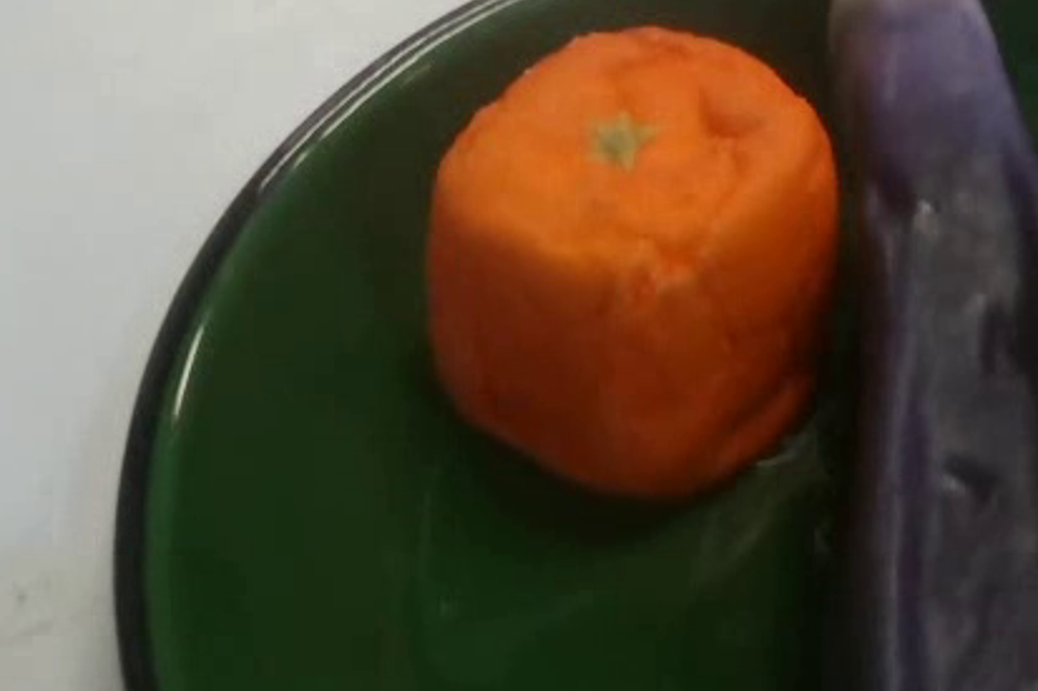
Operator: Is the orange @ (629, 250)'s width under 10 cm?
1) Yes
2) No
Robot: 1)
Operator: How far into the scene is the green plate @ (395, 664), counting from the camera?
1) 43 cm
2) 6 cm
3) 12 cm
4) 23 cm
Robot: 4)
